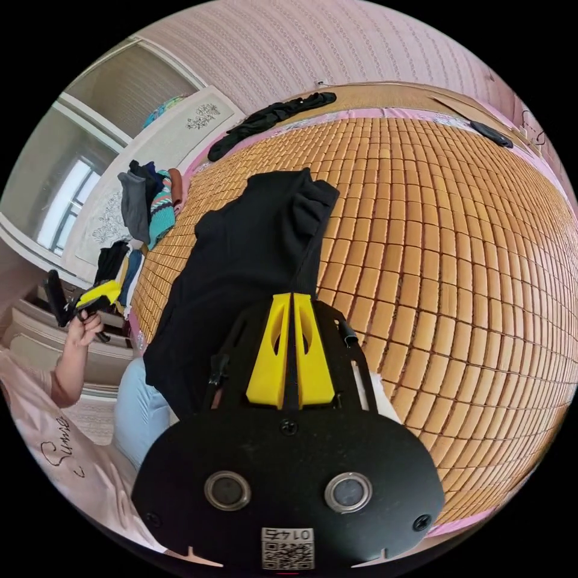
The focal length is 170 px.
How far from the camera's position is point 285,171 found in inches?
10.42

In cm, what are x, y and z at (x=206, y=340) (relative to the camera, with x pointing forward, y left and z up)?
(22.9, 12.5, -6.8)

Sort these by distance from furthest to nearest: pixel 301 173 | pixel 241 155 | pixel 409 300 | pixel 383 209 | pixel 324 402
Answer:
pixel 241 155 > pixel 301 173 > pixel 383 209 > pixel 409 300 > pixel 324 402

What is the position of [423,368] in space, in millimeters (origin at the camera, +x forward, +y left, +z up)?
(113, -118, -65)

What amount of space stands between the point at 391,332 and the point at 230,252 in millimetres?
258

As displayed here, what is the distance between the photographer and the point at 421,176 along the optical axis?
162 mm

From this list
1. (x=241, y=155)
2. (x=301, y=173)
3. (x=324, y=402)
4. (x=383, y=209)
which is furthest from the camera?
(x=241, y=155)

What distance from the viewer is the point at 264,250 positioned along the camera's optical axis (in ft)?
0.793

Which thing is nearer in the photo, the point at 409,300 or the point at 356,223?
the point at 409,300

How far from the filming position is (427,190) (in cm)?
15.5

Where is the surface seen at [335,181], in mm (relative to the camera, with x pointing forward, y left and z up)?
(229, -72, 181)

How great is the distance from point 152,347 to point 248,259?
11.89 inches

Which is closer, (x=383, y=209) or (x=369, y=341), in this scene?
(x=369, y=341)

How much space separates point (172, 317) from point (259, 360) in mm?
303

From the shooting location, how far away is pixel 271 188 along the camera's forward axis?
0.276 m

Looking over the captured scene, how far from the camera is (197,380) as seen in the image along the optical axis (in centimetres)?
21.6

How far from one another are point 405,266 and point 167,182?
2.605ft

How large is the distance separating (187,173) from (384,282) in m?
1.244

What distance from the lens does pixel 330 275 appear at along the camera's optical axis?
19.0 centimetres

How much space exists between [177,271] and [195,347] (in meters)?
0.218

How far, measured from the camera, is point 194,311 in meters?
0.256

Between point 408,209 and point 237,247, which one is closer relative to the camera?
point 408,209

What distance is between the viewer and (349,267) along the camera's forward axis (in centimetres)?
18.2
